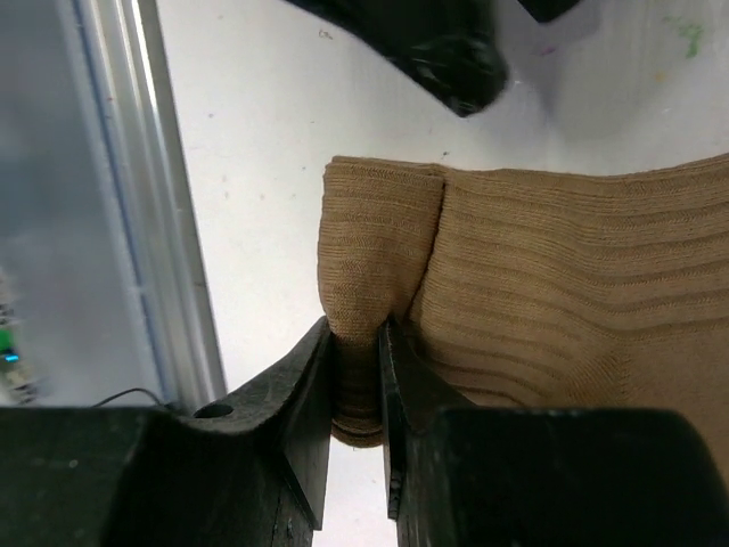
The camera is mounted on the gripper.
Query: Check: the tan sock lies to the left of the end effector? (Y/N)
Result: N
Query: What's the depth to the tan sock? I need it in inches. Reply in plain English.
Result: Depth: 5 inches.
